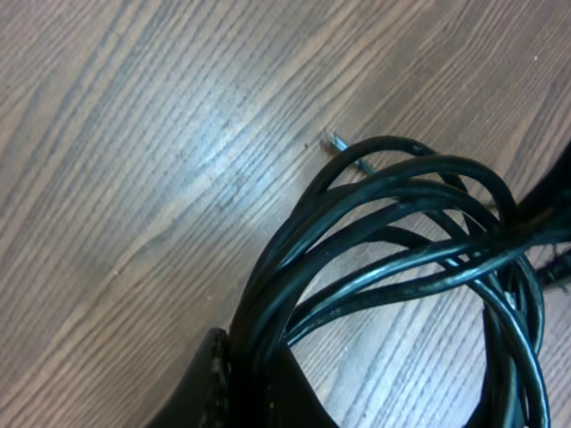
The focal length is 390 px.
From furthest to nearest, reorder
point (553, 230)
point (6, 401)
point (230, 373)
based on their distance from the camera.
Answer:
point (6, 401) > point (553, 230) > point (230, 373)

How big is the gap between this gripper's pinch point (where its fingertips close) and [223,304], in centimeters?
17.4

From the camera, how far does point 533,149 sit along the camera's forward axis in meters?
0.30

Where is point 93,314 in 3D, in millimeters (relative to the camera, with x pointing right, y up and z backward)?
(-129, -68, -250)

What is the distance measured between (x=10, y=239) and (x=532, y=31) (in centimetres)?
40.7

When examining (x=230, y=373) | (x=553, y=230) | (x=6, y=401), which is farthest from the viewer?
(x=6, y=401)

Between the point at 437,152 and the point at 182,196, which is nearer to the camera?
the point at 182,196

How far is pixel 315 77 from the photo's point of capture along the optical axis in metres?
0.28

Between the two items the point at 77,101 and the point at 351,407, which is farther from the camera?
the point at 351,407

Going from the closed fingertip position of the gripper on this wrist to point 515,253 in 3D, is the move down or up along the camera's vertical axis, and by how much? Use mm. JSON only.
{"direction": "up", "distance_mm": 23}

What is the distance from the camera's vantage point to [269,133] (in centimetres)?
27.3

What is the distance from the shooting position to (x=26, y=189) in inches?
9.68

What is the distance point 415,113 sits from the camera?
0.29 meters

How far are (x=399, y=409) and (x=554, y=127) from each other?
0.786 ft

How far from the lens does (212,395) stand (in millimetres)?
63

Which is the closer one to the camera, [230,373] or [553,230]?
[230,373]

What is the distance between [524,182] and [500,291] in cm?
22.4

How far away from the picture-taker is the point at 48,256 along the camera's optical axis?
24.6cm

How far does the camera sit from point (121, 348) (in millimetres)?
252

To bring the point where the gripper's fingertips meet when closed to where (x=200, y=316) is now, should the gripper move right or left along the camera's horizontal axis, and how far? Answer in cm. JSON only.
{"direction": "left", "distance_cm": 5.0}

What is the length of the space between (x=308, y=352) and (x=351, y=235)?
0.632ft

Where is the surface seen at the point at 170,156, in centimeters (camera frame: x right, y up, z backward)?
(-7.9, 4.0, -26.2)

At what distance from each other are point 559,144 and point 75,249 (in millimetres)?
360

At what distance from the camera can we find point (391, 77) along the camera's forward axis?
288 mm

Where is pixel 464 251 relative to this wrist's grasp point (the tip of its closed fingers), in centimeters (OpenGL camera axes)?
(5.6, 2.4, -1.2)

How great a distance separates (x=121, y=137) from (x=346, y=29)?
0.586 ft

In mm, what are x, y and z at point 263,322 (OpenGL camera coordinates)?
(-5, -25, -87)
